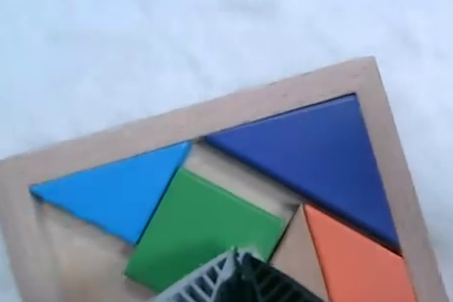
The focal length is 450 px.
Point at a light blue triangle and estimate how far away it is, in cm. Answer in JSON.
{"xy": [112, 192], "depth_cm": 13.1}
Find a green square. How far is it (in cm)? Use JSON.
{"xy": [208, 231], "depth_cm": 13.3}
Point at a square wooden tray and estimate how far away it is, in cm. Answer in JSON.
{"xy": [399, 171], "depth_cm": 13.8}
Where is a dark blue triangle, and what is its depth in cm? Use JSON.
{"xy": [310, 157], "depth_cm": 13.6}
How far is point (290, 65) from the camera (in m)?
0.14
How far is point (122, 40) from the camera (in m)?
0.14
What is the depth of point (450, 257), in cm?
14.4
